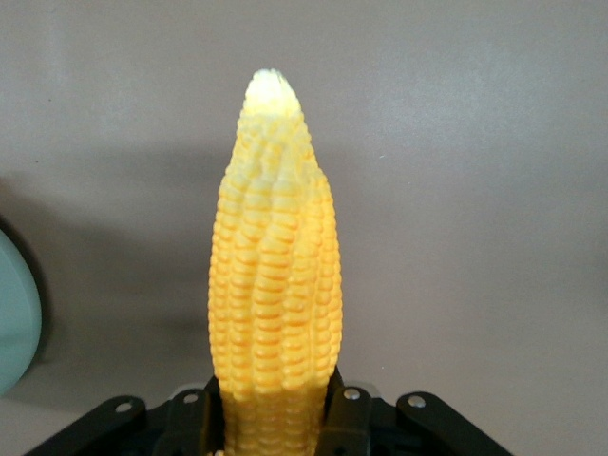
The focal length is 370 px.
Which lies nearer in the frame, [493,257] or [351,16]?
[351,16]

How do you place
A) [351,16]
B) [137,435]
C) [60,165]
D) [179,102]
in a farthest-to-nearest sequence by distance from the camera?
1. [60,165]
2. [179,102]
3. [351,16]
4. [137,435]

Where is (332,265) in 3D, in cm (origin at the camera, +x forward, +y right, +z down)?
(11.7, 0.8, 1.1)

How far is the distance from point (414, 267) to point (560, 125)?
0.171m

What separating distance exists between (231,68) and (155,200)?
0.142 metres

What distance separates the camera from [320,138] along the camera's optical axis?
32.5 cm

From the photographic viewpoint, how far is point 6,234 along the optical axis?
37.6cm

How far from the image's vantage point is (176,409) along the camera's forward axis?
10.9 cm

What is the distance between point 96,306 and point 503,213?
16.42 inches

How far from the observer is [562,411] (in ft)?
1.233

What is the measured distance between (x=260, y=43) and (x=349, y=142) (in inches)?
4.43

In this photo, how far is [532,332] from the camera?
1.169 ft

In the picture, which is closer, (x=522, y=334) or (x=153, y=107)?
(x=153, y=107)

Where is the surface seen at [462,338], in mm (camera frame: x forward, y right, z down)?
(364, 155, 109)

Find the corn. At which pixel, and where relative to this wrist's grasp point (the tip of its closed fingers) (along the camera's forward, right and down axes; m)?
[275, 286], offset (-0.056, 0.002, -0.043)

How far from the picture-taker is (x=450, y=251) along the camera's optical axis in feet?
1.121

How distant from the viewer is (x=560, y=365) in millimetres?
363

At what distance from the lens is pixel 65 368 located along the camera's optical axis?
1.357 feet
